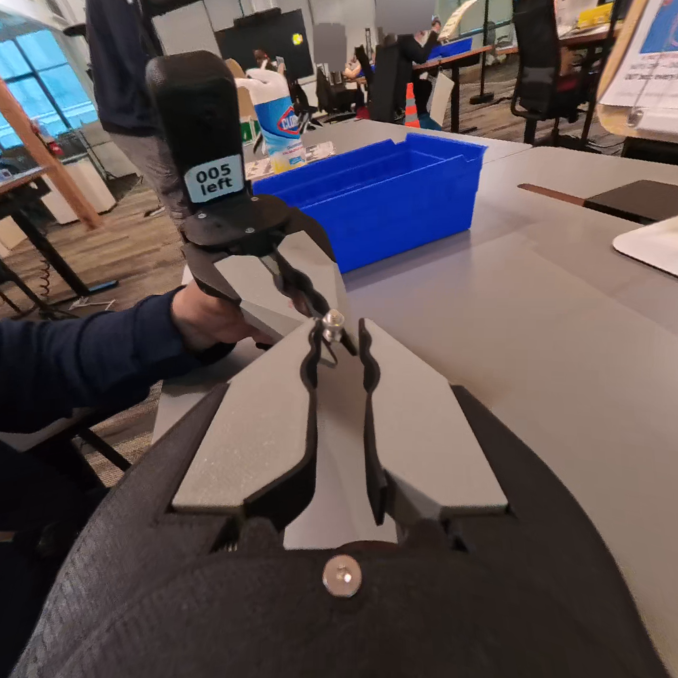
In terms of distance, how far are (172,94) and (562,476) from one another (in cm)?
30.6

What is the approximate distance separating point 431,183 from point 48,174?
5.49 m

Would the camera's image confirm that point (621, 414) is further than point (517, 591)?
Yes

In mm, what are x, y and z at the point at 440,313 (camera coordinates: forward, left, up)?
(341, -107, 26)

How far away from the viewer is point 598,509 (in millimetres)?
178

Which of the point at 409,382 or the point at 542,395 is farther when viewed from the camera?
the point at 542,395

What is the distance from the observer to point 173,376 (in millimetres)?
349

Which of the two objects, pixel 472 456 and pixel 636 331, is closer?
pixel 472 456

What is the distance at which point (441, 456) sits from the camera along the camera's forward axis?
7.2 centimetres

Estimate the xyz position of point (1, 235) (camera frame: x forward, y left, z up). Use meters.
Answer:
(4.502, 4.552, 1.388)

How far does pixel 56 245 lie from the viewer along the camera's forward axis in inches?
171.97

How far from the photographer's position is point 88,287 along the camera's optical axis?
291.7 centimetres

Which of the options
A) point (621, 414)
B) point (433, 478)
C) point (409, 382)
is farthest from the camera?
point (621, 414)

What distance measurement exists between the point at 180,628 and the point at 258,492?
24mm

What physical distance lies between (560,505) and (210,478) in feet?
0.23

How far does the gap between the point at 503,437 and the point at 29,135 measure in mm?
5506

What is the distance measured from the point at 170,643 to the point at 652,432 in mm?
276

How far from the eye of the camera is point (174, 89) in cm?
17.1

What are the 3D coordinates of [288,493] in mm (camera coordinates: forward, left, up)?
(68, 11, -33)

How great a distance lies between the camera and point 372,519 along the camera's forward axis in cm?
20.0

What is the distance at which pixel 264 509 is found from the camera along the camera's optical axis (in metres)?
0.06

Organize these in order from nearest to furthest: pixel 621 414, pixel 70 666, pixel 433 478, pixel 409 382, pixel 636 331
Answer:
pixel 70 666, pixel 433 478, pixel 409 382, pixel 621 414, pixel 636 331

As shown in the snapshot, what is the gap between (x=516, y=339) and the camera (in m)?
0.29
